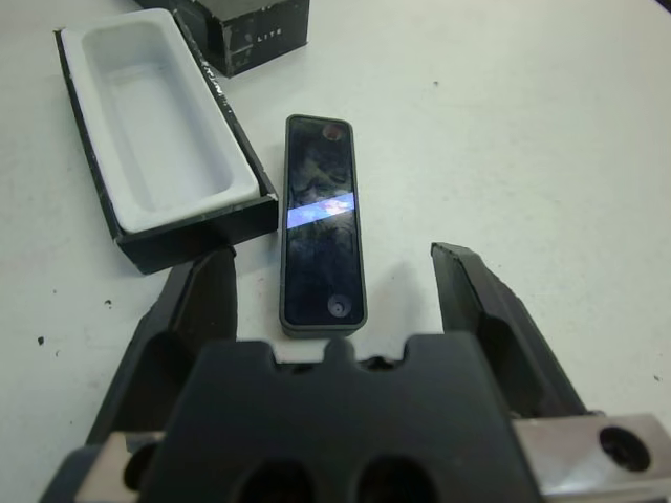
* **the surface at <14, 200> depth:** 127 mm.
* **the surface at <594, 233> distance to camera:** 191 mm.
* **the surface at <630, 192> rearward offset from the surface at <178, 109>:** 61 mm.
